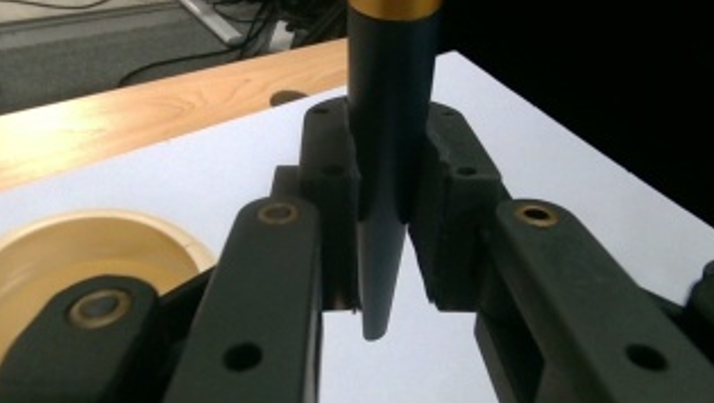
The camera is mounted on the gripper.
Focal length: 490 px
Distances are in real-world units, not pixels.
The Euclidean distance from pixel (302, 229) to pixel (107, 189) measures 29.8 centimetres.
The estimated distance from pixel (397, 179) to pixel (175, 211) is 26.3 centimetres.
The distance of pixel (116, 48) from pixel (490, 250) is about 173.9 centimetres.
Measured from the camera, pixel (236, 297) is 6.1 centimetres away.
